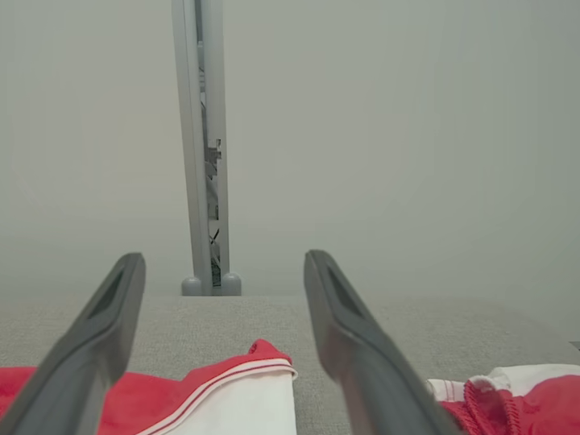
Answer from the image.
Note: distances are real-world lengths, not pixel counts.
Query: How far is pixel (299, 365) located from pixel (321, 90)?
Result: ~18 inches
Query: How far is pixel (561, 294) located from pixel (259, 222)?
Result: ~24 inches
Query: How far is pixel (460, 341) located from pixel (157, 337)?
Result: ~11 inches
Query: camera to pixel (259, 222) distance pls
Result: ~29 inches
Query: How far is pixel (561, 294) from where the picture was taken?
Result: ~34 inches
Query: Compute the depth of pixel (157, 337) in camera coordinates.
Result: ~15 inches
